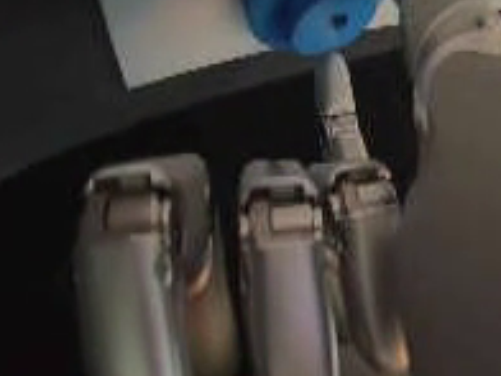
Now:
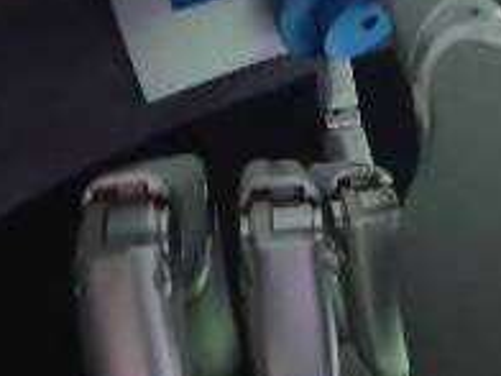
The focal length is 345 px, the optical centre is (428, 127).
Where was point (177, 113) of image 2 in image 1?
[160, 100]
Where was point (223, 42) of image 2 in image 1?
[204, 30]
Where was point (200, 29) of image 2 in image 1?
[181, 15]
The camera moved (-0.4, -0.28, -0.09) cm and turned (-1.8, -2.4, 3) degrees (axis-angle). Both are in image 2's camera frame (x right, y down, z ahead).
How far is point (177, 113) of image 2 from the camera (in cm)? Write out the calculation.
Match in image 1: (160, 100)
Lens distortion: too large to triangulate
Depth by eye ≈ 14.9 cm
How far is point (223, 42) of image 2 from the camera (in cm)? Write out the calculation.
Match in image 1: (204, 30)
Lens distortion: too large to triangulate
Depth by eye ≈ 12.1 cm
